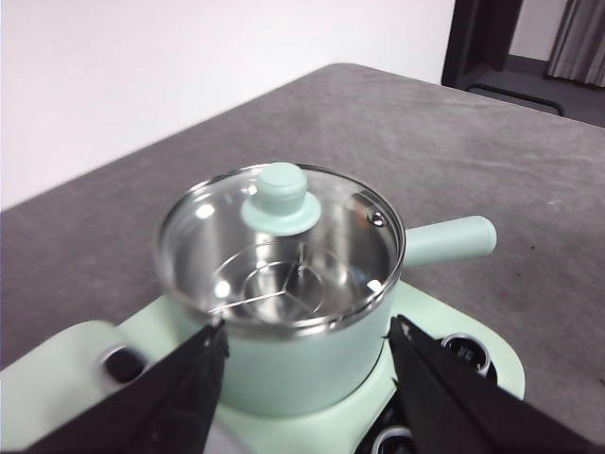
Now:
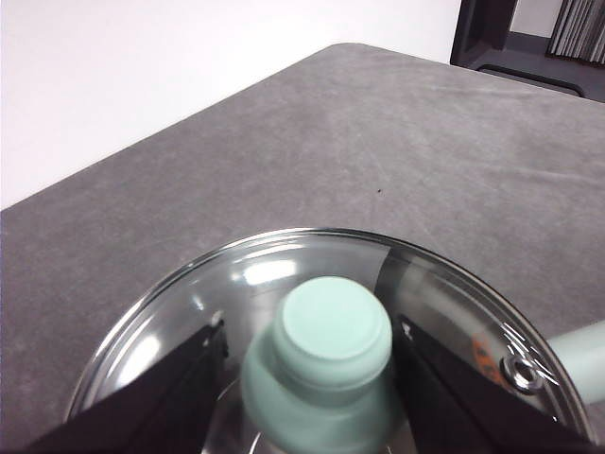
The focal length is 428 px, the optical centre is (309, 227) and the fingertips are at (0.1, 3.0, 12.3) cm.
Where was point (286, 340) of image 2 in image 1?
[261, 182]
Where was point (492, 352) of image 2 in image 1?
[364, 213]
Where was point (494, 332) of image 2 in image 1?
[367, 204]
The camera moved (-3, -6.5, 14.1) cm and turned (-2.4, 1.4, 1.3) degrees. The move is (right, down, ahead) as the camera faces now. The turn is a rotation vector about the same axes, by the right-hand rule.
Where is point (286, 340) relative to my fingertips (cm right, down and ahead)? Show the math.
Same point in image 1: (261, 182)
Lens distortion: small
Corrected for the turn = (261, 182) rotated by (2.4, -1.4, -1.3) degrees = (249, 165)
Disparity in y = 165 - 340 = -175 px
Pixels from centre = 165 - 227 = -62 px
Depth = (focal length * move down - pixels from centre * move ahead) / disparity = (428 * (-6.5) - (-62) * 14.1) / (-175) = (-2782 - (-874.2)) / (-175) = -1907.8 / (-175) = 10.9 cm
Right of the camera = (x - centre x) * depth / focal length = (286 - 309) * 10.9 / 428 = -0.6 cm
Down from the camera = (y - centre y) * depth / focal length = (340 - 227) * 10.9 / 428 = 2.9 cm
Offset = (right, down, depth) - fingertips = (-0.6, 2.9, 10.9) - (0.1, 3.0, 12.3) = (-0.7, -0.1, -1.4) cm
Between the fingers? yes
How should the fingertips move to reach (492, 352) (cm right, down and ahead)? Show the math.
Same point in image 1: (364, 213)
Lens distortion: small
Corrected for the turn = (364, 213) rotated by (2.4, -1.4, -1.3) degrees = (353, 194)
Disparity in y = 194 - 352 = -158 px
Pixels from centre = 194 - 227 = -33 px
Depth = (focal length * move down - pixels from centre * move ahead) / disparity = (428 * (-6.5) - (-33) * 14.1) / (-158) = (-2782 - (-465.3)) / (-158) = -2316.7 / (-158) = 14.7 cm
Right of the camera = (x - centre x) * depth / focal length = (492 - 309) * 14.7 / 428 = 6.3 cm
Down from the camera = (y - centre y) * depth / focal length = (352 - 227) * 14.7 / 428 = 4.3 cm
Offset = (right, down, depth) - fingertips = (6.3, 4.3, 14.7) - (0.1, 3.0, 12.3) = (6.2, 1.3, 2.4) cm
Between the fingers? no
